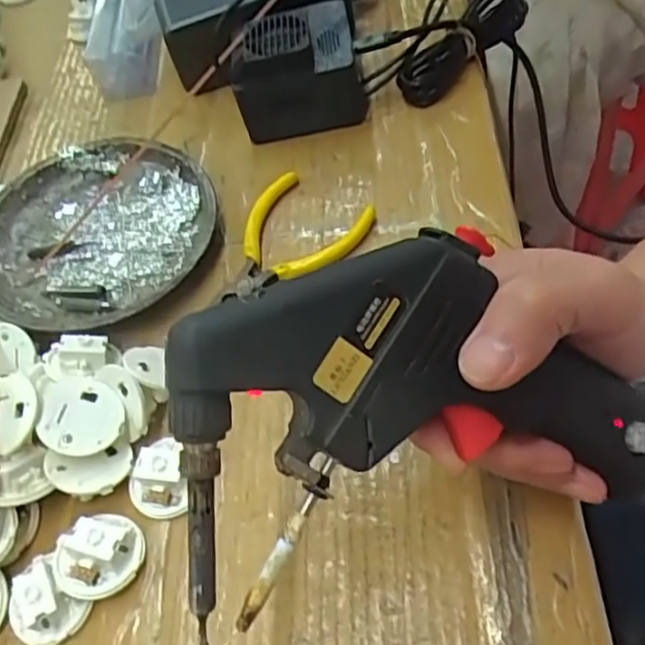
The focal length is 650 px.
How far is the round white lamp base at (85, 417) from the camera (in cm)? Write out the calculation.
Opposite edges: (37, 422), (125, 422)
Actual span: about 4.2 cm
Apparent span = 125 - 37 = 88 px
Distance from the camera = focal length * actual span / apparent span = 650 * 4.2 / 88 = 31.0 cm
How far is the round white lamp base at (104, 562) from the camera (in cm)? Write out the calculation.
Opposite edges: (52, 558), (144, 557)
Actual span: about 4.0 cm
Apparent span = sqrt((144 - 52)^2 + (558 - 557)^2) = 92 px
Distance from the camera = focal length * actual span / apparent span = 650 * 4.0 / 92 = 28.3 cm
